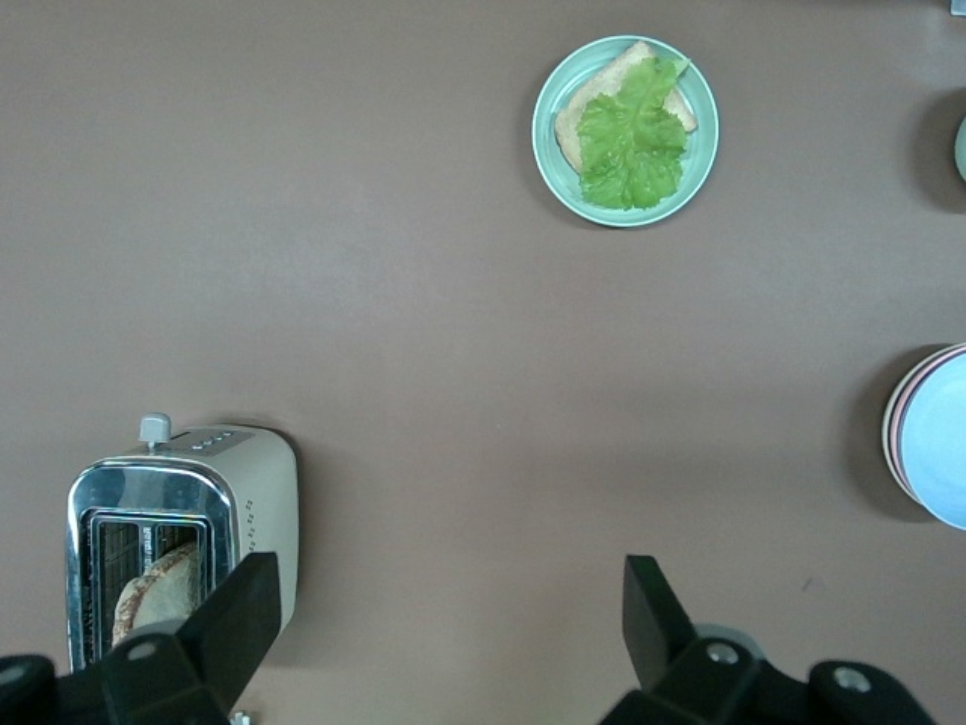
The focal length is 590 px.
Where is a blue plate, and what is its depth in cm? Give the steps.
Position in the image: (933, 423)
Edge pixels: (932, 370), (932, 514)
Span in pixels = 514 - 370 = 144 px
True span ≈ 15.4 cm
Distance = focal length · true span / span in pixels = 590 · 15.4 / 144 = 63.1 cm
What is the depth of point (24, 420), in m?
0.671
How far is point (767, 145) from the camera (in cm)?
63.6
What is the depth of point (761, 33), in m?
0.626
